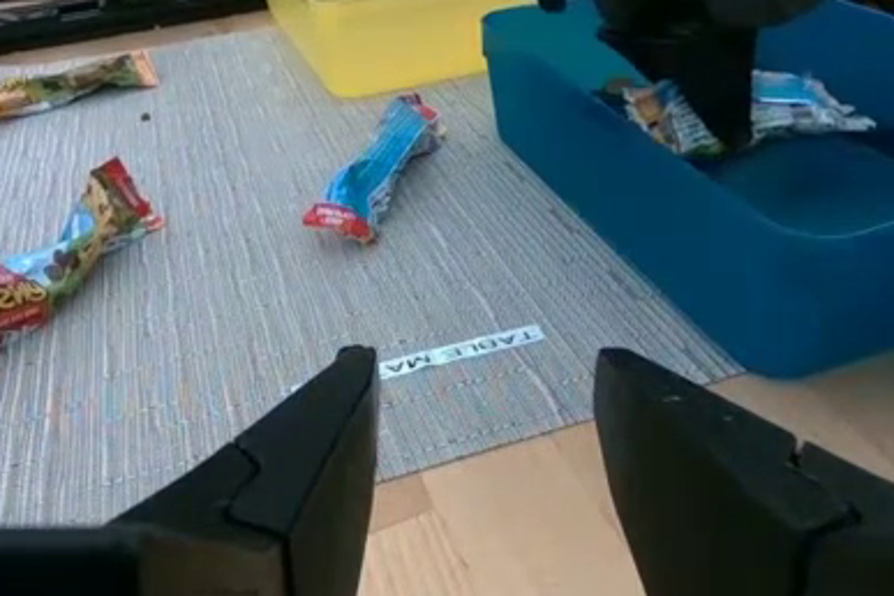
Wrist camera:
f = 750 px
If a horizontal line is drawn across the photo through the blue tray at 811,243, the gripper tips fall below it.
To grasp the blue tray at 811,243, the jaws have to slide right.
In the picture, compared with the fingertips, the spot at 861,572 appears lower.
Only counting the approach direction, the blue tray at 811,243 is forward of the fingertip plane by 11.8 centimetres.
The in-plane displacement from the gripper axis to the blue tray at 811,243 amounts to 10.9 centimetres to the right and 2.2 centimetres down.
